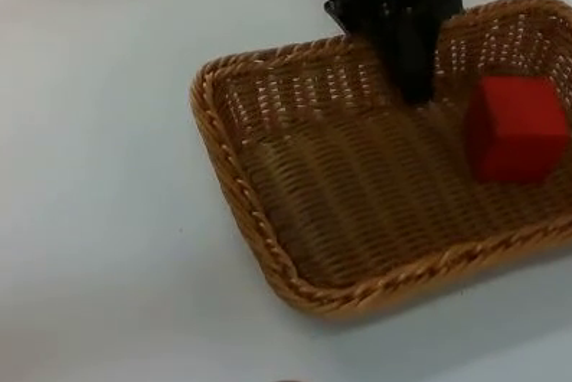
Query: How wide is the red block, so I know how far to open the claw? Report lengths in centimeters.
Result: 6.9
Query: If I'm looking through this camera, how far away is the red block? Report lengths in centimeters.
Result: 54.9
